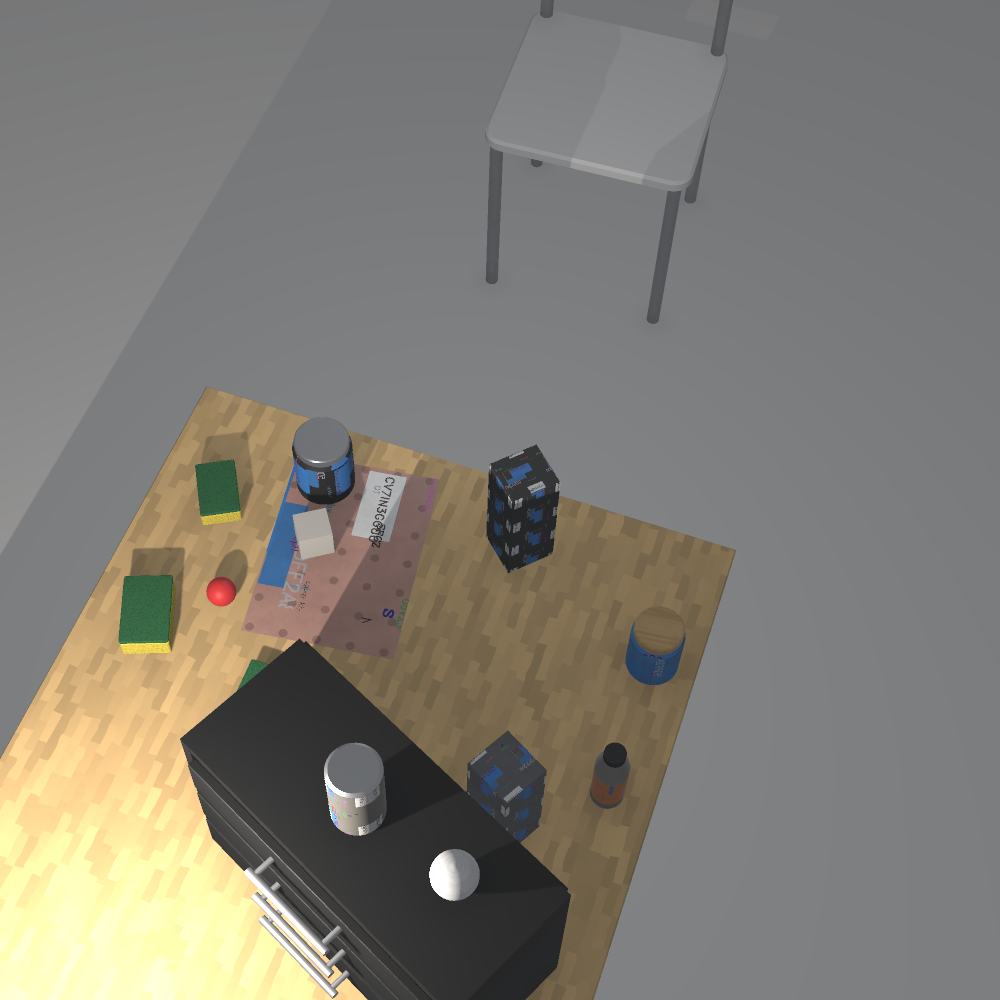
Please tell me the depth of the jar located at column 323, row 461 as seen from the camera. [m] -> about 2.4 m
Let me know the depth of the bottle located at column 610, row 776. [m] -> about 2.1 m
Depth order question: does the sponge located at column 218, row 492 come after point column 381, row 724 going away from the camera? -> yes
Is it the case that point column 592, row 199 is closer to the camera than point column 424, row 677? -> no
I'd like the distance from the camera to point column 122, row 624. [m] -> about 2.3 m
Which sits further from the lens, point column 344, row 793 or point column 567, row 931? -> point column 567, row 931
